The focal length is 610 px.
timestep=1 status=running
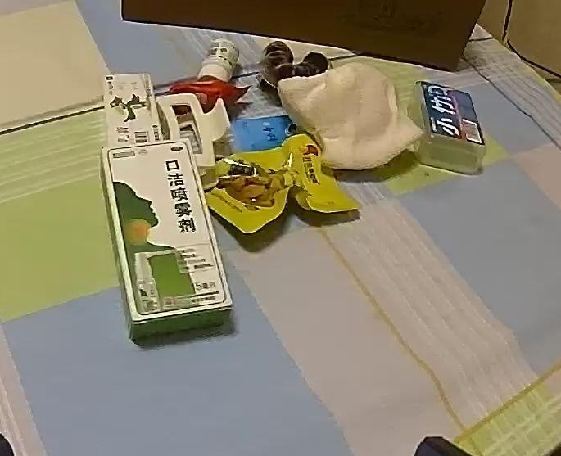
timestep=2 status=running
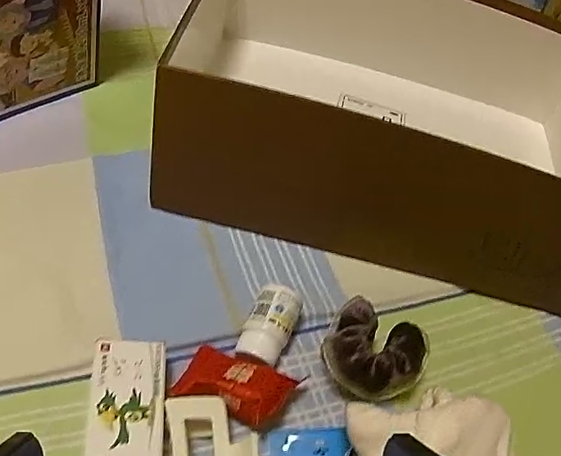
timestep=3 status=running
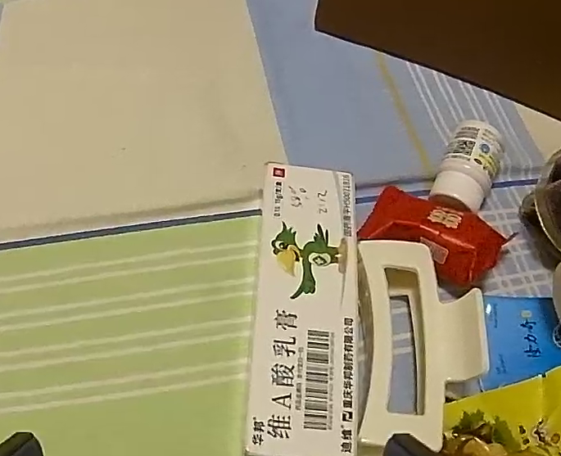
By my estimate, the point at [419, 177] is 29.6 centimetres from the camera.
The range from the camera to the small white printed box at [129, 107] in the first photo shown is 43.5 centimetres.
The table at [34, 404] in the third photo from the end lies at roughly 29.5 centimetres from the camera.
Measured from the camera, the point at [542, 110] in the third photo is 33.5 centimetres away.
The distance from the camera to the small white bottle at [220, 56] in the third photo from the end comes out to 49.5 centimetres.
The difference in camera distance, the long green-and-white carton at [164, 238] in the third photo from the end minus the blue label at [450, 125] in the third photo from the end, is -14.6 centimetres.
